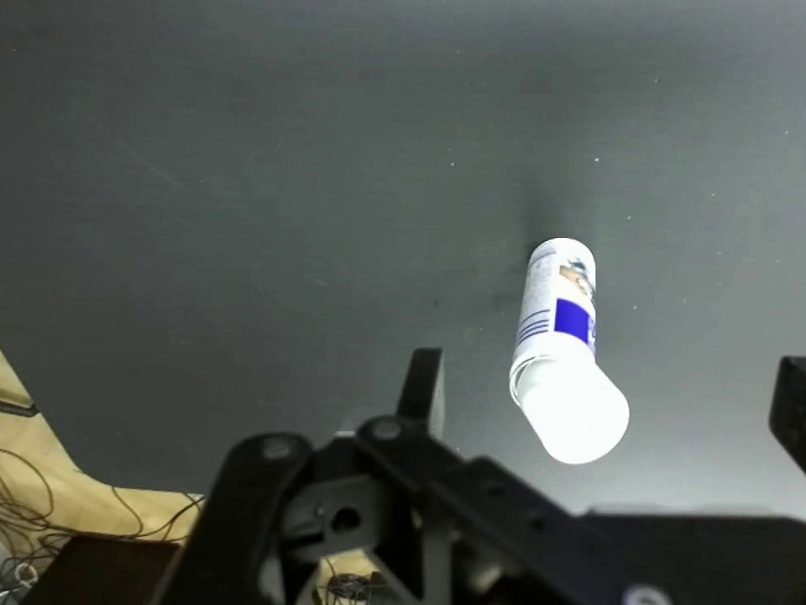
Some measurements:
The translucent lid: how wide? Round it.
0.06 m
